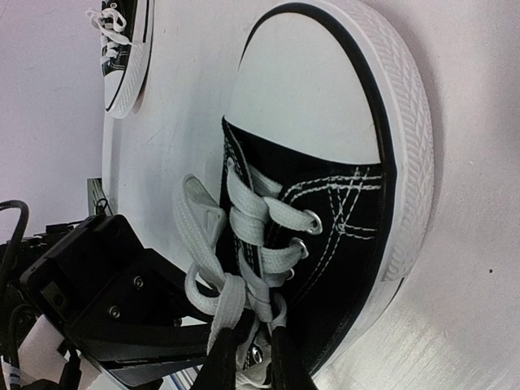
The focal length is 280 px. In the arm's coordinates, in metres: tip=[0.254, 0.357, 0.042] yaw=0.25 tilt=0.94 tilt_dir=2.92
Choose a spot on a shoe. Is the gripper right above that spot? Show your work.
Shoe: at (327, 176)
Spot straight below the gripper: (290, 321)
Error right in the image ≈ 0.021 m
Error up in the image ≈ 0.058 m
Image right, in the arm's axes = (cos(yaw), sin(yaw)) = (cos(0.25), sin(0.25)) = (0.969, 0.247)
Image up, in the arm's axes = (-sin(yaw), cos(yaw)) = (-0.247, 0.969)
Move = error right × image right + error up × image up = 0.021 × (0.969, 0.247) + 0.058 × (-0.247, 0.969) = (0.006, 0.061) m
Target = tip + move = (0.254, 0.357) + (0.006, 0.061) = (0.260, 0.418) m
Distance to move = √(0.006² + 0.061²) = 0.061 m
Lined up (within 0.02 m)? 0.061 ≥ 0.02, so no
